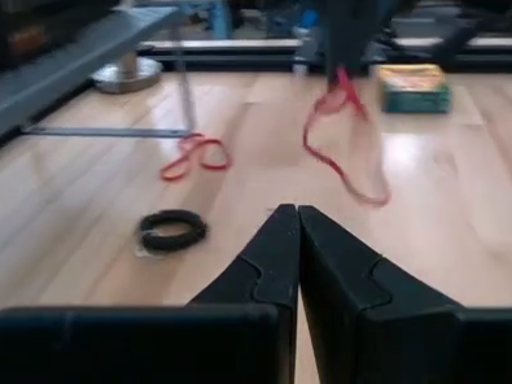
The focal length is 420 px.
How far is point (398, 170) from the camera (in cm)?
38.0
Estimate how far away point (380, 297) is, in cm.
6.0
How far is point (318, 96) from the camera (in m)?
0.544
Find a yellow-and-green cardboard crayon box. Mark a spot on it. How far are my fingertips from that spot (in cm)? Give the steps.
Where the fingertips would meet: pixel (299, 227), depth ≈ 11.0 cm
Yellow-and-green cardboard crayon box: pixel (414, 86), depth ≈ 48.0 cm
Forward = object depth - fingertip depth = 48.0 - 11.0 = 37.0 cm
Right of the fingertips ≈ 16.6 cm
Down from the fingertips ≈ -9.7 cm
Distance = sqrt(forward^2 + right^2 + down^2) = sqrt(37.0^2 + 16.6^2 + (-9.7)^2) = 41.7 cm
